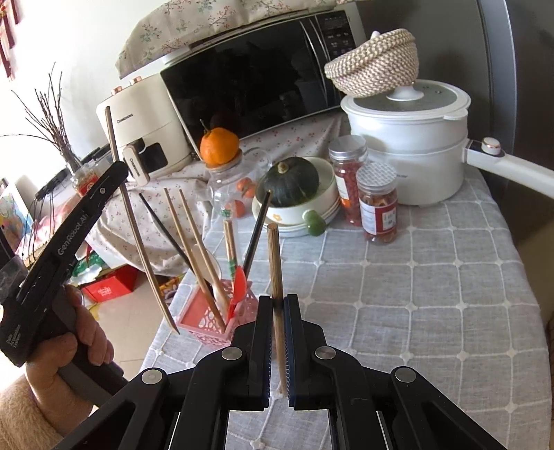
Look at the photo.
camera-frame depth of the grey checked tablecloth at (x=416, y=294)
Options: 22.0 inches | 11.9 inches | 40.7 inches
11.9 inches
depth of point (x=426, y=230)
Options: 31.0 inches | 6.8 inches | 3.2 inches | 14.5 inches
14.5 inches
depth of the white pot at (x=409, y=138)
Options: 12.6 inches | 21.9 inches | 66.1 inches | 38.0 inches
12.6 inches
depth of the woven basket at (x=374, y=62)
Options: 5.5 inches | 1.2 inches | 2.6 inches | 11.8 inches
11.8 inches
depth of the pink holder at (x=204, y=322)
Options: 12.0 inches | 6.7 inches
12.0 inches
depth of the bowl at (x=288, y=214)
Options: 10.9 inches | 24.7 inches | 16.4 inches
16.4 inches
